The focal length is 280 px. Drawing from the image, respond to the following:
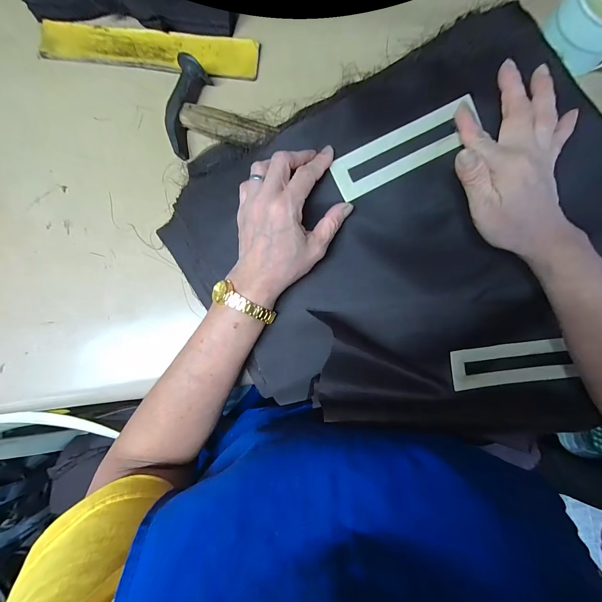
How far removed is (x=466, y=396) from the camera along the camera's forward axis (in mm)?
293

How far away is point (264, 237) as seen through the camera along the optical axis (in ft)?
0.81

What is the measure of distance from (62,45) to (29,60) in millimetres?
48

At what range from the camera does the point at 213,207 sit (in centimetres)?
30.8

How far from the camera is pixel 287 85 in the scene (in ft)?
1.14

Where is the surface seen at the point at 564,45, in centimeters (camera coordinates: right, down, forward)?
(30.7, -29.8, 32.2)

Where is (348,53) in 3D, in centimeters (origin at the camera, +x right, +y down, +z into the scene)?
(6.0, -31.2, 34.7)

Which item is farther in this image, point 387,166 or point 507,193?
point 387,166

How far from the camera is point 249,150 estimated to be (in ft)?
1.04

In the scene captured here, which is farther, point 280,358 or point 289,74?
point 289,74

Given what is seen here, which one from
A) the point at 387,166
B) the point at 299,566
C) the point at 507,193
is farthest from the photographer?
the point at 387,166

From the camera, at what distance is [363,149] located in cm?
27.3

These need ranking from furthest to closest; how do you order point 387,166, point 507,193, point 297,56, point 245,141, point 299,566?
point 297,56, point 245,141, point 387,166, point 507,193, point 299,566

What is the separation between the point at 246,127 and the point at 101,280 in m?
0.25

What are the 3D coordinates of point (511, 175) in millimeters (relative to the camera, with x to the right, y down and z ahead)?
(180, -107, 236)

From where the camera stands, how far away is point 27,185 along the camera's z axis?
0.33m

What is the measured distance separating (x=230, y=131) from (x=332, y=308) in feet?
0.77

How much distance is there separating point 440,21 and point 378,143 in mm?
219

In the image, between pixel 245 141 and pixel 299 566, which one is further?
pixel 245 141

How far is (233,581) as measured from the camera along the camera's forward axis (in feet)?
0.46

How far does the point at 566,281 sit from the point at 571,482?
0.57m

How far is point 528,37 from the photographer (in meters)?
0.33

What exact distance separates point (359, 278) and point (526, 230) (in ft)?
0.49
